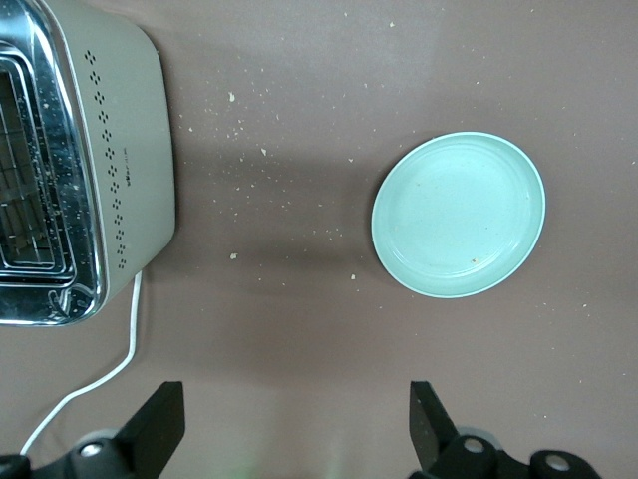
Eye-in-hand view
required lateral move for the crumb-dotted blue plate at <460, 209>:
Right
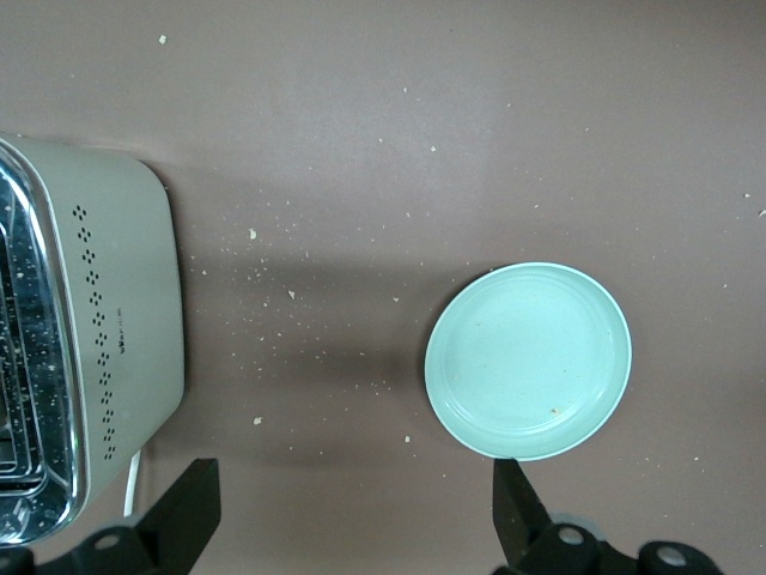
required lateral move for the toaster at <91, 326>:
Left
